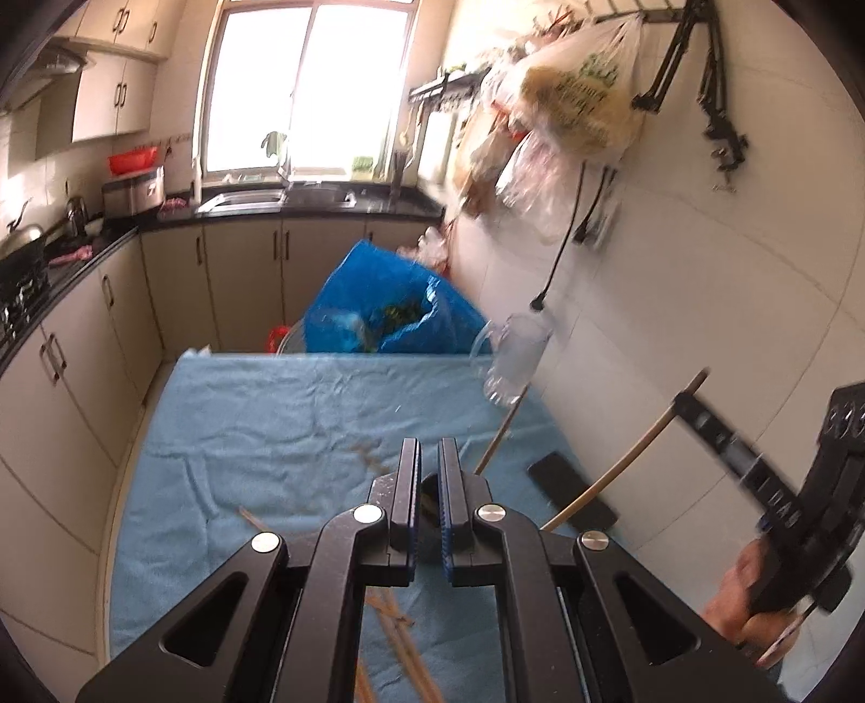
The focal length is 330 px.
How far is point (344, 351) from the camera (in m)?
0.801
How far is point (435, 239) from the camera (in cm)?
122.2
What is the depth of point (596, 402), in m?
0.623
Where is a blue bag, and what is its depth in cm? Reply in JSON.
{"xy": [373, 279], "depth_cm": 81.9}
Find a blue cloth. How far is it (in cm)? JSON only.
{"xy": [265, 435], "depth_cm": 43.9}
